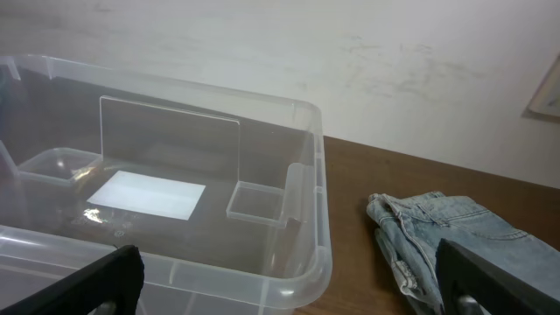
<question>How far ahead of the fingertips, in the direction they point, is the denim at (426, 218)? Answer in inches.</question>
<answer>8.9 inches.</answer>
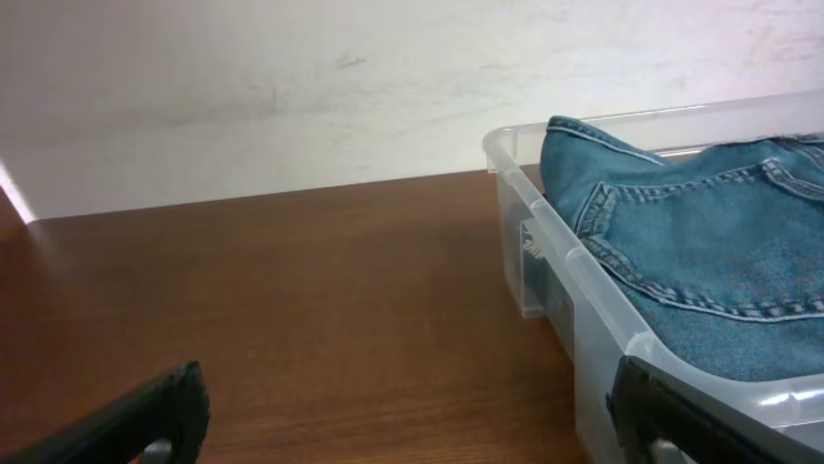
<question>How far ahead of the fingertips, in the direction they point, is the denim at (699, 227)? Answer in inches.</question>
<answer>6.5 inches.</answer>
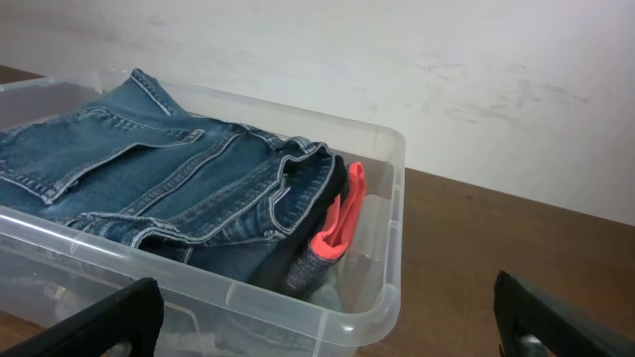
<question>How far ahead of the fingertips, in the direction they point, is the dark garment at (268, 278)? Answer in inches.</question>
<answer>4.0 inches.</answer>
